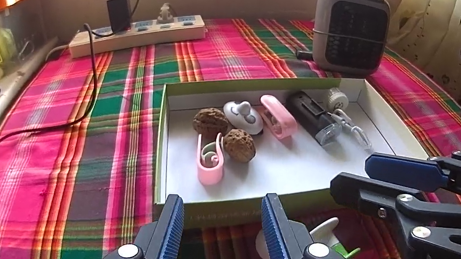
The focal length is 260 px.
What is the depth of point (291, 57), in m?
0.40
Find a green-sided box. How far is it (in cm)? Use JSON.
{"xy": [297, 169], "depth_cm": 22.3}
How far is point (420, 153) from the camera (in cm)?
19.4
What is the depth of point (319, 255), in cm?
7.4
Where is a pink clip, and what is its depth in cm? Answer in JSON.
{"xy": [278, 120], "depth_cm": 23.9}
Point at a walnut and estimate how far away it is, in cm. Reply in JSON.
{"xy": [238, 144], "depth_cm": 20.9}
